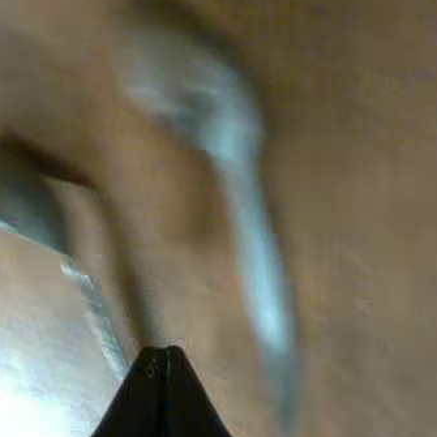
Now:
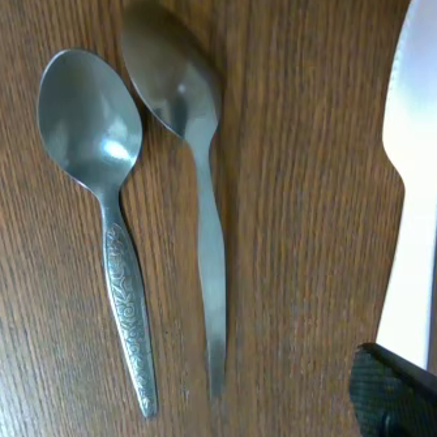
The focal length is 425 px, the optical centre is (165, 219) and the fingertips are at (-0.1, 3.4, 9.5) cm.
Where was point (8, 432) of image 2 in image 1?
out of view
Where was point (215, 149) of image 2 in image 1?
[256, 158]
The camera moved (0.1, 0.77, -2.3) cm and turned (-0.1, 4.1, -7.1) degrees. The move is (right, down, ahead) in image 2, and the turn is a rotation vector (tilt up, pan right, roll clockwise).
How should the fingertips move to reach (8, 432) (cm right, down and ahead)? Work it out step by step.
Same point in image 1: out of view, so can't triangulate
Depth by eye ≈ 15.7 cm
Right of the camera ≈ -5.9 cm
Down from the camera ≈ 8.0 cm
From the fingertips = (right, down, depth) - fingertips = (-5.9, 8.0, 15.7) - (-0.1, 3.4, 9.5) = (-5.8, 4.6, 6.2) cm
Between the fingers? no
